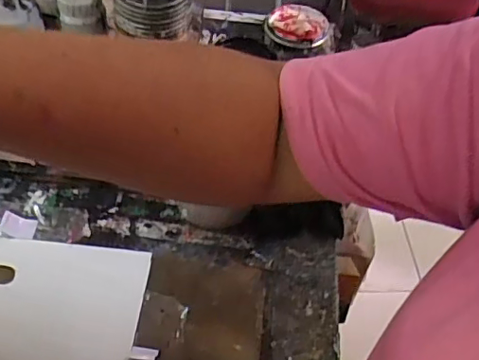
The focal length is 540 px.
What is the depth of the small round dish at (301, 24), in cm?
88.8
